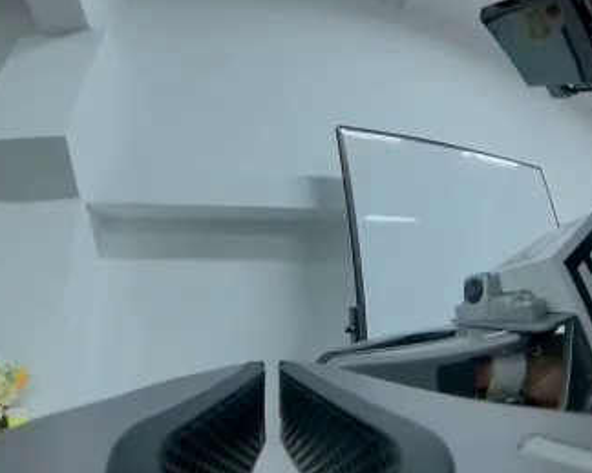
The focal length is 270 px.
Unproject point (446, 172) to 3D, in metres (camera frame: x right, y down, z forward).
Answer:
(0.569, -0.236, 0.972)

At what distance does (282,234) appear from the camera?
101.7cm

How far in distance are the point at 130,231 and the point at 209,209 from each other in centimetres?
30.3

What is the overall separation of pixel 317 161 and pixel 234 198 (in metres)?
0.342

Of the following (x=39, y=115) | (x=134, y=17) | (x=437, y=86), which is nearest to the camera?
(x=39, y=115)

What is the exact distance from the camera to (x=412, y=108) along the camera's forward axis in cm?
121.9

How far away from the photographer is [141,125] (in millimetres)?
878

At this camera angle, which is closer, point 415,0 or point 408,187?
point 408,187

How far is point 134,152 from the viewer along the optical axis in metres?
0.846

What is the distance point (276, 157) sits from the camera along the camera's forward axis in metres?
0.978

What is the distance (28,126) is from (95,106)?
0.803ft

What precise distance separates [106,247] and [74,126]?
0.423 metres

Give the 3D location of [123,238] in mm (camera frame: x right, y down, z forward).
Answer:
(-604, 10, 865)

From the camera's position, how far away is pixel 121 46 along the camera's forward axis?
3.052ft

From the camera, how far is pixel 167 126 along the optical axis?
90.0 cm

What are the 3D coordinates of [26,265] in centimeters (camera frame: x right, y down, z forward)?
(-81.7, 9.8, 62.4)

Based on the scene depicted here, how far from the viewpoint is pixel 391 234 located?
0.835 metres

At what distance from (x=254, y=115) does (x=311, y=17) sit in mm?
775

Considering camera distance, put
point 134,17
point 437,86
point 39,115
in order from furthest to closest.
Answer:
1. point 437,86
2. point 134,17
3. point 39,115

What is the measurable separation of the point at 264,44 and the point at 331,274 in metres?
1.061

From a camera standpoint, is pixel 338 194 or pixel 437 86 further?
pixel 437 86

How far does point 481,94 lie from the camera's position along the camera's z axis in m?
1.427

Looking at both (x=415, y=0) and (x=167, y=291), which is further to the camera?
(x=415, y=0)
